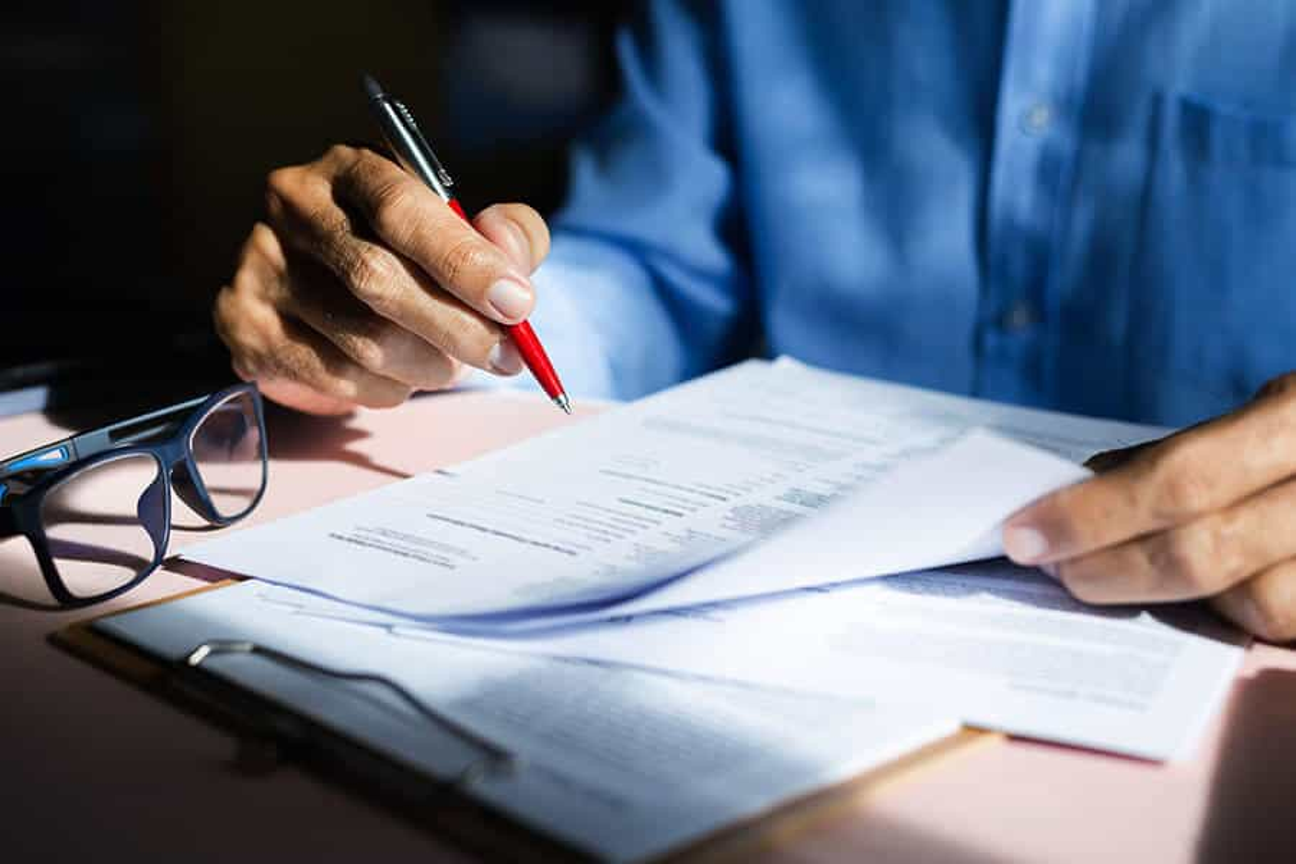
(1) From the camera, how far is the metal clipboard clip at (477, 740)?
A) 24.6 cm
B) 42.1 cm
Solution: B) 42.1 cm
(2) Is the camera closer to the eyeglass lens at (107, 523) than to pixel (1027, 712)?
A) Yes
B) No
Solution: B) No
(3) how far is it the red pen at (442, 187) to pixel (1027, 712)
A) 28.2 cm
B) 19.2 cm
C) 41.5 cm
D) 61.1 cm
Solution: A) 28.2 cm
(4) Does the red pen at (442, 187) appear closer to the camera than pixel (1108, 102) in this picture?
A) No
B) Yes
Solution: B) Yes
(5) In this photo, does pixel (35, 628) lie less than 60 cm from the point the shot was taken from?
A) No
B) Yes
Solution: B) Yes
